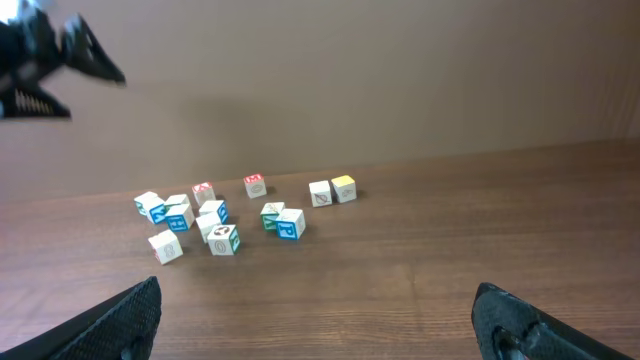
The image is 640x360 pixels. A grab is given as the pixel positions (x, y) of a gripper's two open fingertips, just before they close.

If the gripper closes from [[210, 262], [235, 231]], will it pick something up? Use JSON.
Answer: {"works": true}

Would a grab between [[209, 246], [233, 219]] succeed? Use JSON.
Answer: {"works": false, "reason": "finger_hits_object"}

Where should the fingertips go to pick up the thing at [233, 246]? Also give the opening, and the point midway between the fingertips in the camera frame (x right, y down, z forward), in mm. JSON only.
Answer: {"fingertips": [[204, 247], [244, 251]], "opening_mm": 60, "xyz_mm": [-122, 93, 428]}

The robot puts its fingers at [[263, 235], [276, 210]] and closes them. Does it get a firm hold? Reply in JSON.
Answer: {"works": true}

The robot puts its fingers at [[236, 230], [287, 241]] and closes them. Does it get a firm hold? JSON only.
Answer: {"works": false, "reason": "slips"}

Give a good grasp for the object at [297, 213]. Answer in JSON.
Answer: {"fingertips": [[255, 225], [308, 235]]}

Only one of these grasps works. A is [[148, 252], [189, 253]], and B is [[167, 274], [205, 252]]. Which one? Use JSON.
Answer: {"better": "A", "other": "misses"}

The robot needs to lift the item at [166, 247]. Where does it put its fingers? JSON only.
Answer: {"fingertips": [[148, 262], [186, 243]]}

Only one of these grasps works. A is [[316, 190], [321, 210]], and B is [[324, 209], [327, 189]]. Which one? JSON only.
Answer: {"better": "A", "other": "blocked"}

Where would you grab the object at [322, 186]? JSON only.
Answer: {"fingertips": [[307, 193], [328, 209]]}

